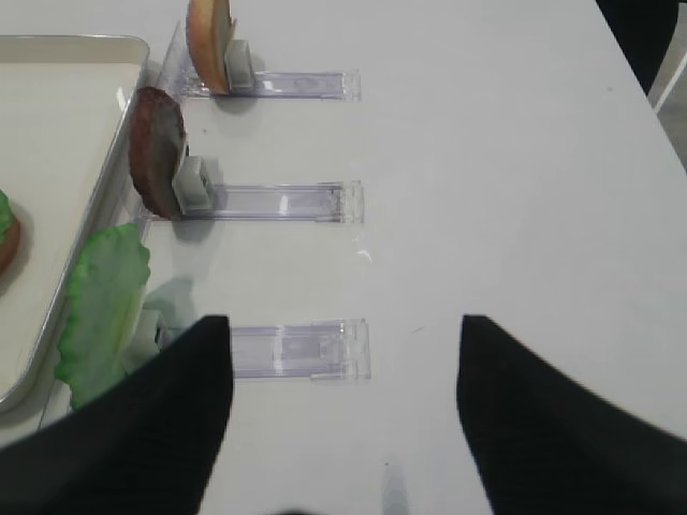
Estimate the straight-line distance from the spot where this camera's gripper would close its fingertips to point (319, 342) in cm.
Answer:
22.7

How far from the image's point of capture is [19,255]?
383 mm

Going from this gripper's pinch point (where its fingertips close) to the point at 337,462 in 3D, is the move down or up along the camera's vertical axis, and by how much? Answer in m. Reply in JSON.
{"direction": "down", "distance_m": 0.102}

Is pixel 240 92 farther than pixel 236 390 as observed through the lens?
Yes

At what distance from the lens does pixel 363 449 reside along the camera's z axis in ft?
1.004

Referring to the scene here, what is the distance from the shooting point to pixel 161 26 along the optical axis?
1.841ft

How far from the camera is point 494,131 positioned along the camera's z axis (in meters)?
0.468

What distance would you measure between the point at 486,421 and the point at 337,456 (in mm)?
222

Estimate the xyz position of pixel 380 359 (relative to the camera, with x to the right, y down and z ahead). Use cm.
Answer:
(2.2, 7.7, 33.8)

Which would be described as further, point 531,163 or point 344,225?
point 531,163

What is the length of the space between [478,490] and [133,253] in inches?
9.43

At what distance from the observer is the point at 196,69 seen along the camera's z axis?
17.54 inches

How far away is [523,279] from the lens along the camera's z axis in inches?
14.80

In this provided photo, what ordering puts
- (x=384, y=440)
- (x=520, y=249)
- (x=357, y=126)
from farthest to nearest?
(x=357, y=126) > (x=520, y=249) > (x=384, y=440)

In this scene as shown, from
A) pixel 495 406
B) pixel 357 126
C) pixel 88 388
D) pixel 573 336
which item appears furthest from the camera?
pixel 357 126

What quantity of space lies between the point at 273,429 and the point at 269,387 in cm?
2.6

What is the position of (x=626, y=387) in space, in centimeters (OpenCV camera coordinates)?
(17.4, 9.2, 32.9)

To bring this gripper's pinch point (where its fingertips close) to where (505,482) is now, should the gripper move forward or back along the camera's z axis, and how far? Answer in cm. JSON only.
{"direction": "back", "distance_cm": 2.9}

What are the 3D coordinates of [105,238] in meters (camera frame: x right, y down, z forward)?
(-0.126, -0.001, 0.277)

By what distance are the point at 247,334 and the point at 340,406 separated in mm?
78

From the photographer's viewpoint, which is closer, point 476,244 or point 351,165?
point 476,244

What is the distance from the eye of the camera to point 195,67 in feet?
1.455

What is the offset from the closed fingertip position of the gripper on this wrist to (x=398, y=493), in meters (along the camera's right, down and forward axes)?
(0.029, 0.115, 0.170)

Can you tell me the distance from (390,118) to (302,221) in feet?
0.463

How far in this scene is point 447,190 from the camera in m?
0.426

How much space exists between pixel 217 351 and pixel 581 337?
1.002ft

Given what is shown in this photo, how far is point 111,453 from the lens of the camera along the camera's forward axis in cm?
6.5
